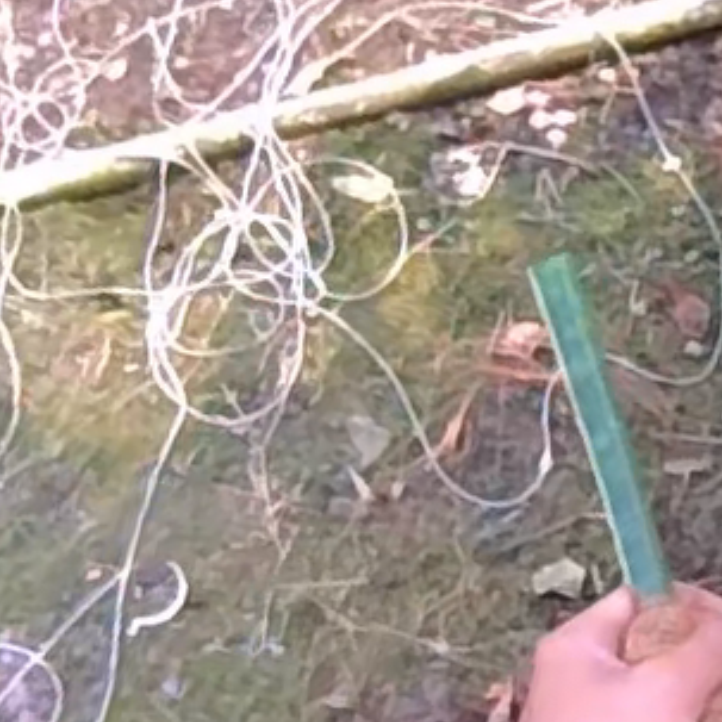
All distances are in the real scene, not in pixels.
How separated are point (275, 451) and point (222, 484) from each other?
0.101 feet

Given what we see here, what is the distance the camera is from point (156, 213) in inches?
31.18

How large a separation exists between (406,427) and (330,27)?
26.5 centimetres

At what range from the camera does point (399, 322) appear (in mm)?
745

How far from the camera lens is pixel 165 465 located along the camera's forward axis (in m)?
0.72

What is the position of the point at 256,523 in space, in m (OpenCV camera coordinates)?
(-0.051, 0.080, 0.705)

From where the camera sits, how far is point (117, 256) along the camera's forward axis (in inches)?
31.05

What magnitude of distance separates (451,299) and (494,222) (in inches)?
2.08

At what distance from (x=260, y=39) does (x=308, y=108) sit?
7.0cm

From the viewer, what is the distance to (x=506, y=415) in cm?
71.7

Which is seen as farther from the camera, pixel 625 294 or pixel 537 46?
pixel 537 46

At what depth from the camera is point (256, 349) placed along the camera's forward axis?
0.75 m

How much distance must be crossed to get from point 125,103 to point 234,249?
12.5cm

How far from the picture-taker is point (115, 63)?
85.9 centimetres

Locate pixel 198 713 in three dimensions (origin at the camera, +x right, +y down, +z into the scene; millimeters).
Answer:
(-74, 163, 664)

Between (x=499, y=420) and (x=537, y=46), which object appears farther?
(x=537, y=46)

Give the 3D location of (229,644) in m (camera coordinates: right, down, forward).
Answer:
(-0.061, 0.134, 0.677)

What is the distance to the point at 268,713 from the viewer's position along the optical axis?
0.66m

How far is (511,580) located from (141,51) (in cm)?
39.5

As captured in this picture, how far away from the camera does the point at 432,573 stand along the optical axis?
0.68m
